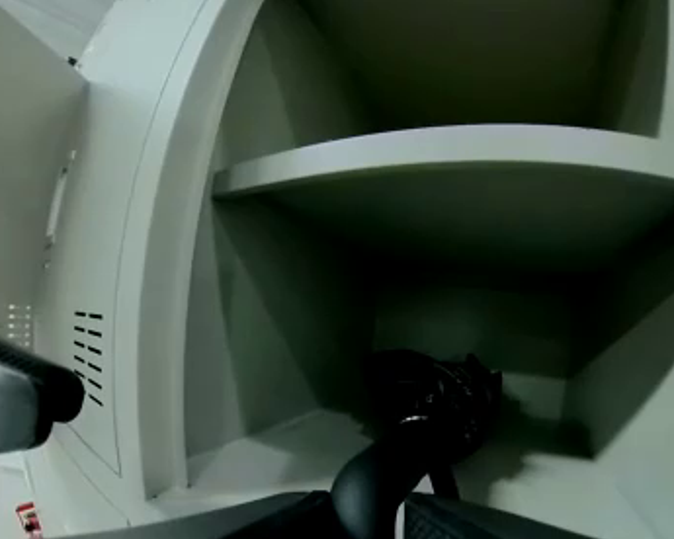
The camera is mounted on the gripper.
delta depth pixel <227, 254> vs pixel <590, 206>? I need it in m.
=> The extra depth of pixel <227, 254> over pixel <590, 206> is 0.076 metres.
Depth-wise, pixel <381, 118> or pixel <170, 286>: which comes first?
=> Comparing how far pixel <381, 118> and pixel <170, 286> are from the camera, the nearer is pixel <170, 286>.
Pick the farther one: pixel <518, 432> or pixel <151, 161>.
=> Comparing how far pixel <518, 432> and pixel <151, 161> are from the camera, the farther is pixel <518, 432>.
